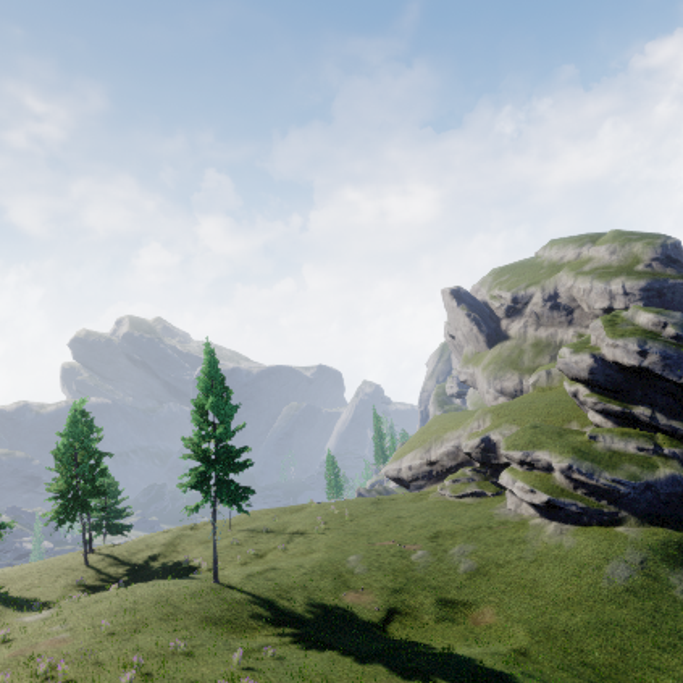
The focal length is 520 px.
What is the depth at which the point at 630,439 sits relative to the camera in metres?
39.5

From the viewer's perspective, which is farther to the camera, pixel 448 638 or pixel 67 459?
pixel 67 459

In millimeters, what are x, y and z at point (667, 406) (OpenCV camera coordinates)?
(25697, 5055, 39856)

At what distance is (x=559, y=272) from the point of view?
73.4 metres

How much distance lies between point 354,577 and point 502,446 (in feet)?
58.4

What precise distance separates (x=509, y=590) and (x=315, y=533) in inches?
699

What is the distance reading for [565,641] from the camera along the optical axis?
27267mm

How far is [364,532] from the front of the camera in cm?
4324

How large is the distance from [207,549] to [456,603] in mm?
22820

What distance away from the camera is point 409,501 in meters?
51.9

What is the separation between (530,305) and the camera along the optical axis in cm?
7369

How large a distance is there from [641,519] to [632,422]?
853cm

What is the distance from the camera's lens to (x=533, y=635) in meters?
28.0

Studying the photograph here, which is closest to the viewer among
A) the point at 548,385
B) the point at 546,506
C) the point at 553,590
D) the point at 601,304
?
the point at 553,590

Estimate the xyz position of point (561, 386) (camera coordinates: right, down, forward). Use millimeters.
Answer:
(24790, 5045, 57332)

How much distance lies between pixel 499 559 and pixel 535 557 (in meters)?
2.33

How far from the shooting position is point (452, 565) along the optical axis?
117 ft

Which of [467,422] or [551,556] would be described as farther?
[467,422]

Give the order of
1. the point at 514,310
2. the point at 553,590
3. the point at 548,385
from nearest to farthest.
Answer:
the point at 553,590 < the point at 548,385 < the point at 514,310

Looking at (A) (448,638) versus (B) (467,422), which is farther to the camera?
(B) (467,422)

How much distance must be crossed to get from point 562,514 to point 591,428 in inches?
427

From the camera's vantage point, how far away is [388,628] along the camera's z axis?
2931cm

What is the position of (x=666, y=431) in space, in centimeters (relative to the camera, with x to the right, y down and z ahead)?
(2514, 696, 3928)
